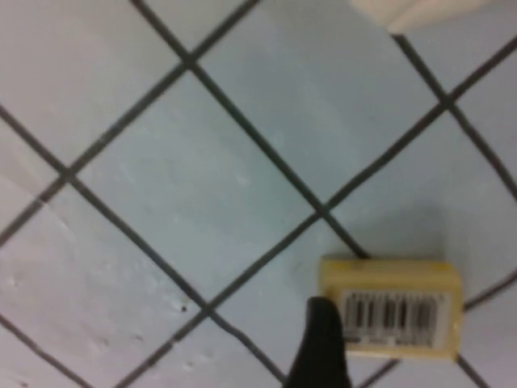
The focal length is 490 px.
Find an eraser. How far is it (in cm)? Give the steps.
Position in the image: (391, 318)
Edges: (388, 356), (391, 259)
Span in pixels = sqrt((391 - 388)^2 + (356 - 259)^2) = 97 px
Actual span: about 2.6 cm
Depth = focal length * actual span / span in pixels = 490 * 2.6 / 97 = 13.1 cm
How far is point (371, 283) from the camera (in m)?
0.13
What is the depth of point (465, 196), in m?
0.14
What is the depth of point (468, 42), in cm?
12.5
